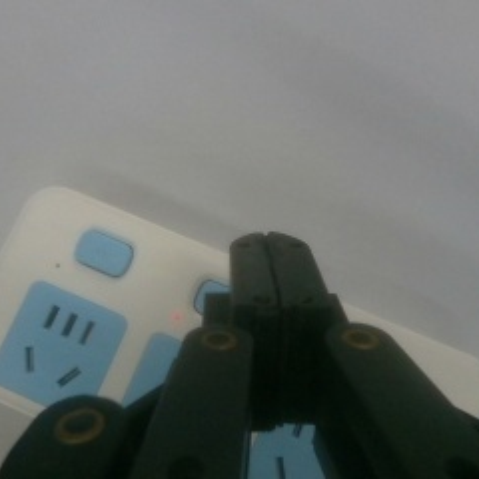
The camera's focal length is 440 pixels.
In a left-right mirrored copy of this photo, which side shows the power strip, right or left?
right
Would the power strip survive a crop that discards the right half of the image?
yes
